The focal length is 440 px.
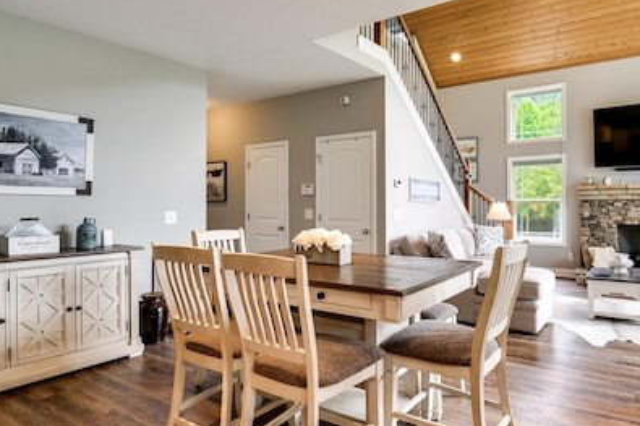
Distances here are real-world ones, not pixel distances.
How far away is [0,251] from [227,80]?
112 inches

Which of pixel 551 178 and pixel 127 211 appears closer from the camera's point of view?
pixel 127 211

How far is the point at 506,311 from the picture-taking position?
200 cm

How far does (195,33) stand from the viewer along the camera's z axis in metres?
3.82

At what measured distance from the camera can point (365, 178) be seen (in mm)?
5110

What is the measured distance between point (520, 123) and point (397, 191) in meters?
3.95

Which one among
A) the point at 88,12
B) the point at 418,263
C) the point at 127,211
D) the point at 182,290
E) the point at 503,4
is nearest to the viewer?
the point at 182,290

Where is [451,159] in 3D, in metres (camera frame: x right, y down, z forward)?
(2.11, -0.86, 6.85)

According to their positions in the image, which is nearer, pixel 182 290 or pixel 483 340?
pixel 483 340

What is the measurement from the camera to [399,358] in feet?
6.71

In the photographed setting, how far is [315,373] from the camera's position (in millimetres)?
1704

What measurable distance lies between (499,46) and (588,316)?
480 cm

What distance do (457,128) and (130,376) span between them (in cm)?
709

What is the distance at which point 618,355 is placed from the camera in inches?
134

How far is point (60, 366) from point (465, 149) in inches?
280

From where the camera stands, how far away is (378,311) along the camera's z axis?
1.90 meters

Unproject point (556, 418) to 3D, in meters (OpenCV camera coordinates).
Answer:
(1.37, 1.18, 2.43)

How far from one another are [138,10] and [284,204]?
9.79 feet

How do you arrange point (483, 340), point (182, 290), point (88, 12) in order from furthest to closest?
1. point (88, 12)
2. point (182, 290)
3. point (483, 340)

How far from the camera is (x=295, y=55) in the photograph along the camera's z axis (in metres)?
4.36

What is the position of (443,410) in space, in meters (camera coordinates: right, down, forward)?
(0.74, 1.18, 2.58)

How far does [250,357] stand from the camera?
1923 mm

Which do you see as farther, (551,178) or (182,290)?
(551,178)
